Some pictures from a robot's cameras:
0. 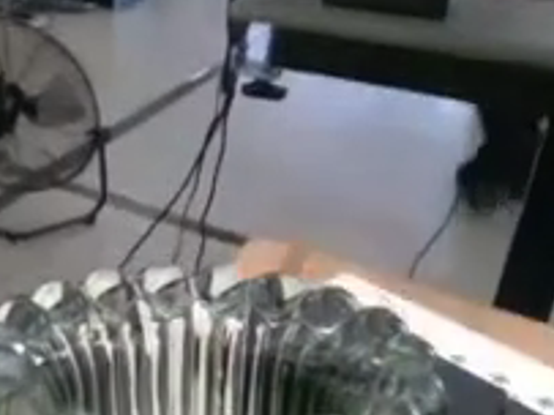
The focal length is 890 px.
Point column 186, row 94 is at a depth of twelve feet.
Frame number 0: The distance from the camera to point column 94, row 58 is twelve feet.
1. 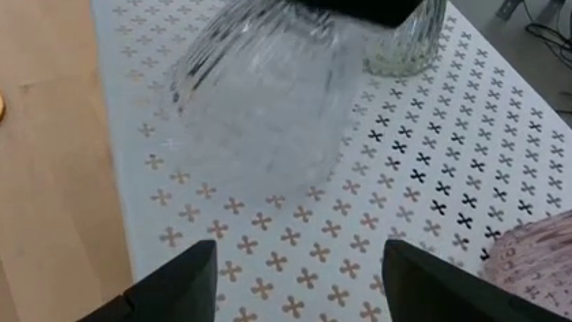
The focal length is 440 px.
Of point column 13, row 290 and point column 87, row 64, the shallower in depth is point column 13, row 290.
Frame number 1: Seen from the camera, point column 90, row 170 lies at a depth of one foot.
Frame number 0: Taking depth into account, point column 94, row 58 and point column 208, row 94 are two feet apart.
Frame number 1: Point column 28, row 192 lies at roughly one foot from the camera.
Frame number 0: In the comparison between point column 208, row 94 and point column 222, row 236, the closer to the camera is point column 222, row 236.
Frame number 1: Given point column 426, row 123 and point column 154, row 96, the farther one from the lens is point column 426, row 123.
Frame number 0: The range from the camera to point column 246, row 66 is three feet.
